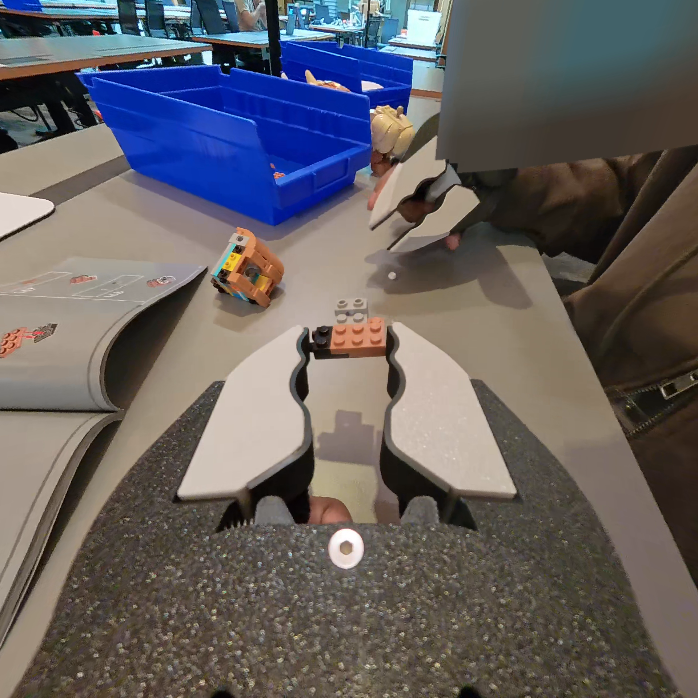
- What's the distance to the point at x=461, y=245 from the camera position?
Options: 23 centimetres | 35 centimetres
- 35 centimetres
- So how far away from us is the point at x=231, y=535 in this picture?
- 5 centimetres
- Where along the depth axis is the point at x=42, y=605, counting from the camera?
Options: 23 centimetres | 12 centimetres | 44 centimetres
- 12 centimetres
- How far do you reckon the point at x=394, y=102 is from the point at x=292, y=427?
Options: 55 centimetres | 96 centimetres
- 96 centimetres
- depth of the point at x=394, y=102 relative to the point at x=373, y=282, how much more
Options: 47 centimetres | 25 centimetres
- 47 centimetres
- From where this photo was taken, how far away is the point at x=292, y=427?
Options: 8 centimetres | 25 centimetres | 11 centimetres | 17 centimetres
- 8 centimetres
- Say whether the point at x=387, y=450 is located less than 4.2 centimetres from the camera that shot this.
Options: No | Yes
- No
